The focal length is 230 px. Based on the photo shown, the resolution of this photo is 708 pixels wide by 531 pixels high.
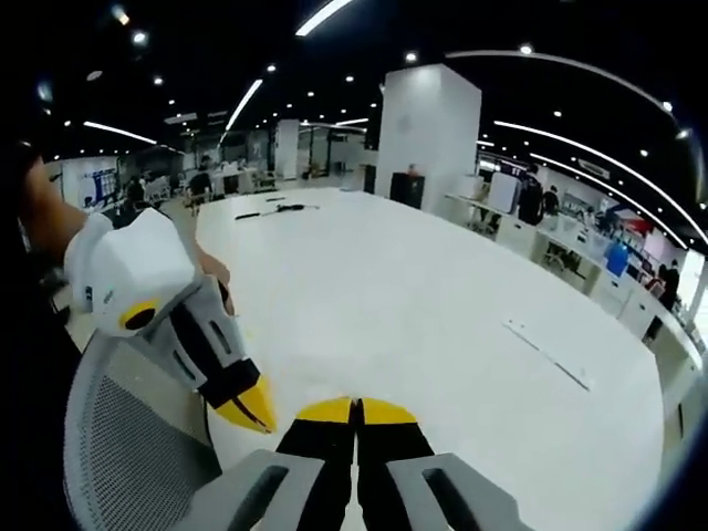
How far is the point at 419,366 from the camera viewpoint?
1.141 ft

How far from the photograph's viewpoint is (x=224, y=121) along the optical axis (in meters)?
4.062

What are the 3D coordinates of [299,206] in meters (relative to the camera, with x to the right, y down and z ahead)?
(-0.272, -0.379, 1.100)

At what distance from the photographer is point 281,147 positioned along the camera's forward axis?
487.6cm

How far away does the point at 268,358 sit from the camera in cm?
33.2

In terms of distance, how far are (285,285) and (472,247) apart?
764mm

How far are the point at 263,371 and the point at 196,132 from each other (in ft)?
21.514

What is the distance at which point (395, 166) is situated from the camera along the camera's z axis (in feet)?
8.602

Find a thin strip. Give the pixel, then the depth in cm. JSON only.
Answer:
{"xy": [548, 354], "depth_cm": 36.5}

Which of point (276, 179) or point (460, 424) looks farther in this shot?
point (276, 179)

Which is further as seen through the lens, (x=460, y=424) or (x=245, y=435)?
(x=460, y=424)

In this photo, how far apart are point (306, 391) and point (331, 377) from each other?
0.042m

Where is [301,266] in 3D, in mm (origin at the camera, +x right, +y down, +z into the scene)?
(-136, -42, 596)

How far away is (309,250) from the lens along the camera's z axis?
2.239 ft

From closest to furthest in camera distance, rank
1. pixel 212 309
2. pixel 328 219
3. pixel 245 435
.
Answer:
pixel 212 309, pixel 245 435, pixel 328 219

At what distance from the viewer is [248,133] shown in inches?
176.04

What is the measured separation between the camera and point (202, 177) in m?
3.616

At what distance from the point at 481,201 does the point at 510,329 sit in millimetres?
2233
